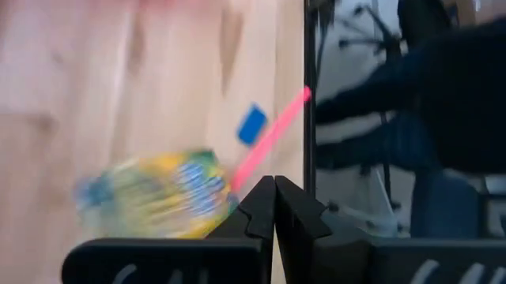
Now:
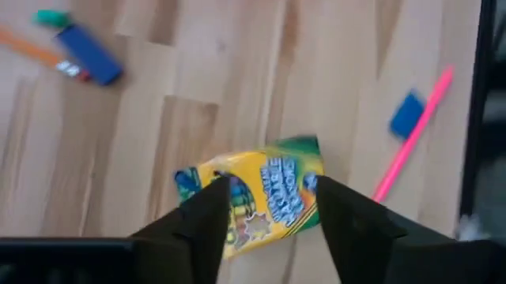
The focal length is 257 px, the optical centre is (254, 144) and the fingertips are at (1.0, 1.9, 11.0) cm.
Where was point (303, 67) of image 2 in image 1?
[150, 82]
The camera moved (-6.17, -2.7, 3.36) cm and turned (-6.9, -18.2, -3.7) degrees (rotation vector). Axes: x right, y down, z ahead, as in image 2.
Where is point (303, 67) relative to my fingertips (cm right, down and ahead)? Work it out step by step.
Match in image 1: (150, 82)
Lens distortion: small
Corrected for the turn = (150, 82) rotated by (6.9, 18.2, 3.7) degrees = (240, 50)
Shift in x = 240 - 303 = -63 px
Pixels from centre = 240 - 254 = -14 px
Depth = (focal length · move right - pixels from centre · move ahead) / shift = (257 · (-6.17) - (-14) · 3.36) / (-63) = (-1585.69 - (-47.04)) / (-63) = -1538.65 / (-63) = 24.4 cm
Right of the camera = (x - centre x) · depth / focal length = (303 - 254) · 24.4 / 257 = 4.7 cm
Down from the camera = (y - centre y) · depth / focal length = (67 - 144) · 24.4 / 257 = -7.3 cm
From the fingertips = (right, down, depth) - fingertips = (4.7, -7.3, 24.4) - (1.0, 1.9, 11.0) = (3.7, -9.2, 13.4) cm
Between the fingers? no
